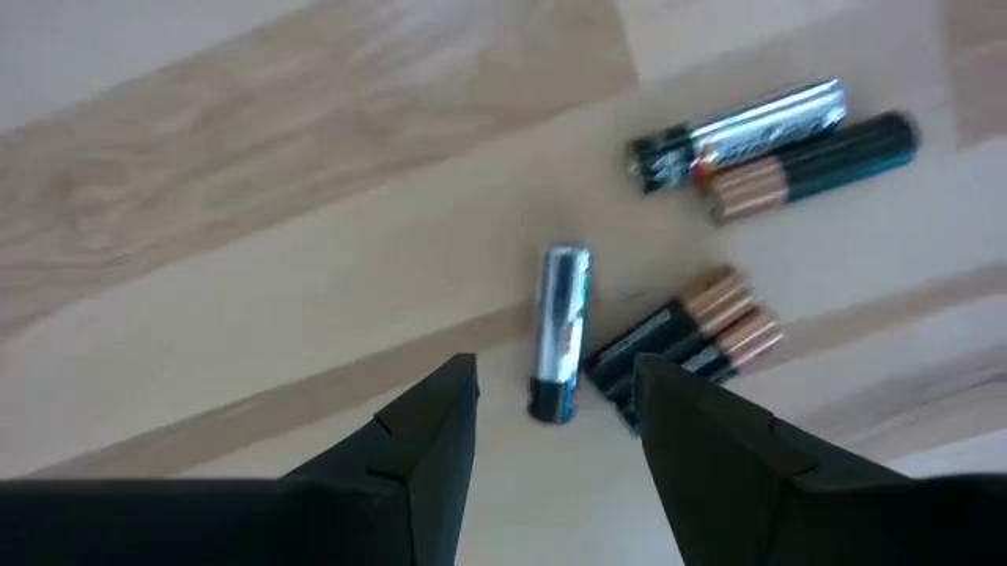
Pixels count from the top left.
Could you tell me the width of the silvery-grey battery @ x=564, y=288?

1.3 cm

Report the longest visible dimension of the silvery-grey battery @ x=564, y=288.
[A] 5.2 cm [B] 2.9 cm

[A] 5.2 cm

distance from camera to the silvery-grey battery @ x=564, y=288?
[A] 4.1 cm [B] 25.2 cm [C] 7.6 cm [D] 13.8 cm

[D] 13.8 cm

